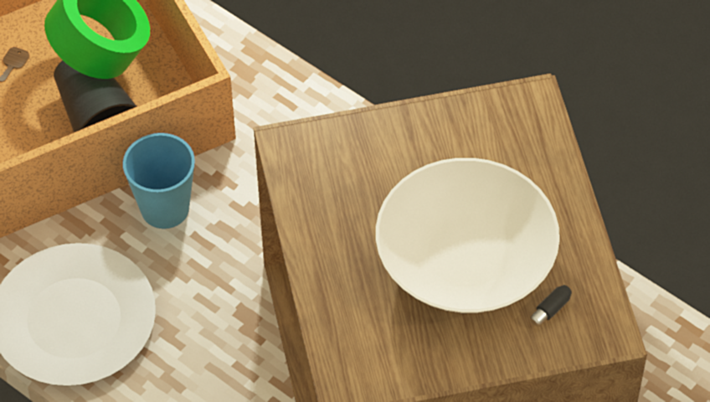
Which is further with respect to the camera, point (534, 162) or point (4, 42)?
point (4, 42)

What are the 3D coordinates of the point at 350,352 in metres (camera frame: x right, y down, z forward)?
(-0.004, 0.144, 2.158)

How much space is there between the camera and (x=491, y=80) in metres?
3.622

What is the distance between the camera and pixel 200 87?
251.1 cm

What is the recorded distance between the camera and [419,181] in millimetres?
2227

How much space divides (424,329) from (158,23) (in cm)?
70.0

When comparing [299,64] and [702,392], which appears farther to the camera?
[299,64]

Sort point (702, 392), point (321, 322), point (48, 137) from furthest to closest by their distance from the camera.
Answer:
point (48, 137), point (702, 392), point (321, 322)

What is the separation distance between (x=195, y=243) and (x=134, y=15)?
27.5 cm

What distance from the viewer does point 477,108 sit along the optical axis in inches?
91.18

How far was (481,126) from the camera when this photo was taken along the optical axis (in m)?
2.304

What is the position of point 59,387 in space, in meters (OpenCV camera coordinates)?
(-0.317, 0.200, 2.439)

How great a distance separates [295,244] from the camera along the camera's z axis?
222.6 cm

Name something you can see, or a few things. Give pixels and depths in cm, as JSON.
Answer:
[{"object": "plate", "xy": [74, 314], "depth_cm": 248.5}, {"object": "bowl", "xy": [467, 234], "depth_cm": 222.6}]

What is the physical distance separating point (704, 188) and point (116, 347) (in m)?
1.330

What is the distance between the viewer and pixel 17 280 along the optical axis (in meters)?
2.499

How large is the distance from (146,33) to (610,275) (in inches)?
26.45

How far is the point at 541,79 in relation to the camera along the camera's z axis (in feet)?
7.662
